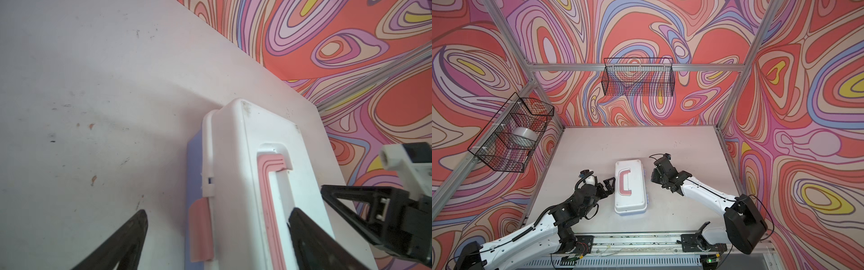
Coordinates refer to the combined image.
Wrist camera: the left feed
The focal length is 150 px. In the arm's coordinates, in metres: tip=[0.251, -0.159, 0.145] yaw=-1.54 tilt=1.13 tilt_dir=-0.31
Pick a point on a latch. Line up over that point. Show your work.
Latch: at (201, 229)
Going straight down, the gripper lands at: (153, 226)
Gap right in the image ~ 0.023 m
Gap up in the image ~ -0.004 m
Image right, in the arm's axes = (cos(yaw), sin(yaw)) = (cos(-1.54), sin(-1.54)) = (0.031, -1.000)
Image up, in the arm's axes = (-sin(yaw), cos(yaw)) = (1.000, 0.031)
Move = gap right * image right + gap up * image up = 0.023 * (0.031, -1.000) + (-0.004) * (1.000, 0.031) = (-0.003, -0.023) m
New position = tip + move = (0.251, -0.159) + (-0.003, -0.023) = (0.248, -0.182) m
Distance to move = sqrt((-0.003)**2 + (-0.023)**2) = 0.023 m
Already lined up (within 0.02 m)? 0.023 >= 0.02, so no
